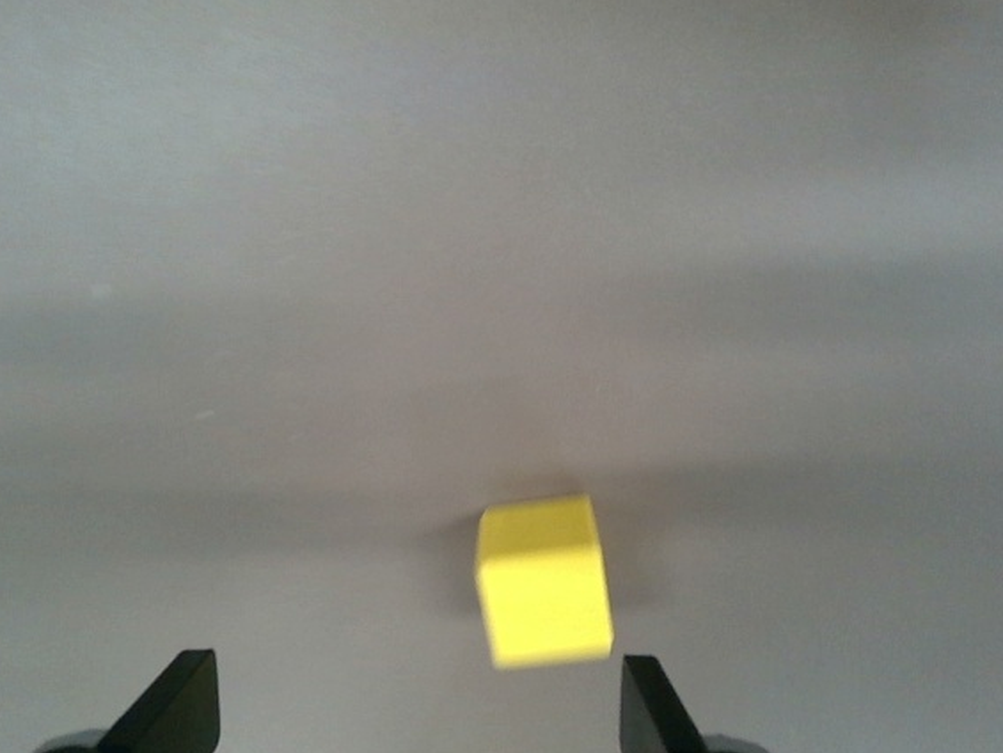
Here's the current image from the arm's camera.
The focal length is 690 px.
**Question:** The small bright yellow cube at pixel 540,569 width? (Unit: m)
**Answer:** 0.052 m.

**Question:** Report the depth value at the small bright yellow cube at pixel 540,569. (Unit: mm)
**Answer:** 279 mm.

